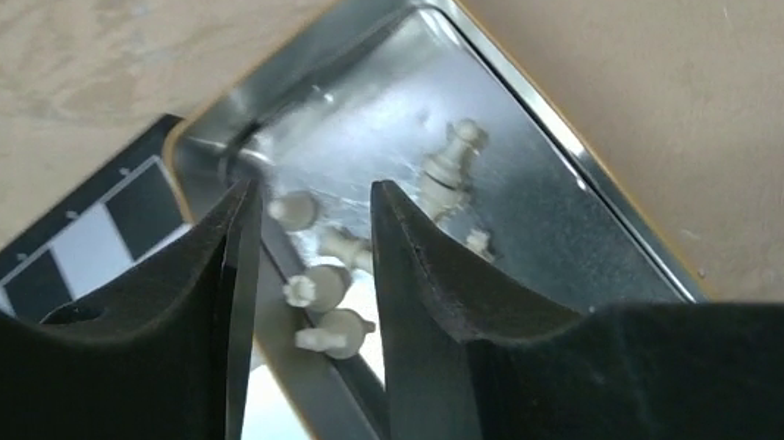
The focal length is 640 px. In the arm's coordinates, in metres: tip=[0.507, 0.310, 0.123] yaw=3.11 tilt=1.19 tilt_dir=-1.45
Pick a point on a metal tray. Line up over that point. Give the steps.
Metal tray: at (334, 119)
Where the gripper would land: (417, 233)
Error right in the picture ≈ -0.031 m
Error up in the picture ≈ 0.047 m
Picture right, in the arm's axes = (cos(yaw), sin(yaw)) = (cos(3.11), sin(3.11)) = (-1.000, 0.032)
Picture up, in the arm's axes = (-sin(yaw), cos(yaw)) = (-0.032, -1.000)
Move = error right · picture right + error up · picture up = -0.031 · (-1.000, 0.032) + 0.047 · (-0.032, -1.000) = (0.029, -0.048) m
New position = tip + move = (0.507, 0.310) + (0.029, -0.048) = (0.536, 0.262) m
Distance to move = √(0.029² + (-0.048)²) = 0.056 m
Lined up before moving (within 0.02 m)? 0.056 ≥ 0.02, so no
